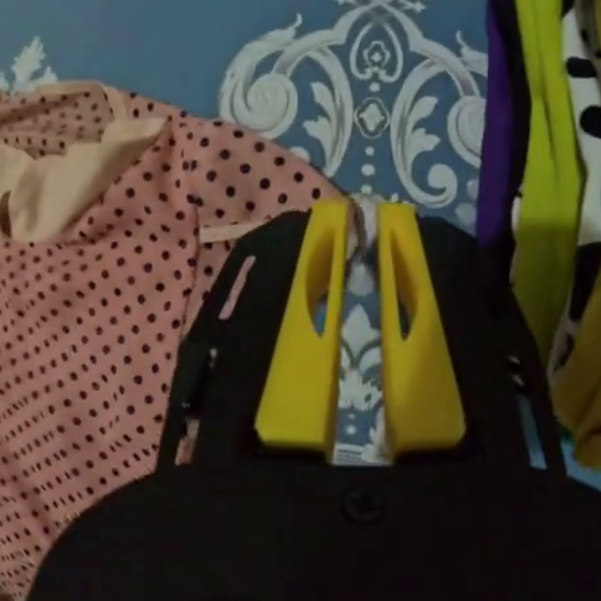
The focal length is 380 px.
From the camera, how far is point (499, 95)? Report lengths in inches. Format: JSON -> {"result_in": 10.5}
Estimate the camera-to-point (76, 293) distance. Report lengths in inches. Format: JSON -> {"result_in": 16.1}
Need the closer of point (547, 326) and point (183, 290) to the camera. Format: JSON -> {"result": "point (547, 326)"}
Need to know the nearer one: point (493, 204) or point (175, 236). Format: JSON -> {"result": "point (493, 204)"}
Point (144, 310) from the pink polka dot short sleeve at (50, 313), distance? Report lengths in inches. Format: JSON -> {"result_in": 5.9}
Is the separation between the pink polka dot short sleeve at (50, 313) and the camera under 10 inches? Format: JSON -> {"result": false}
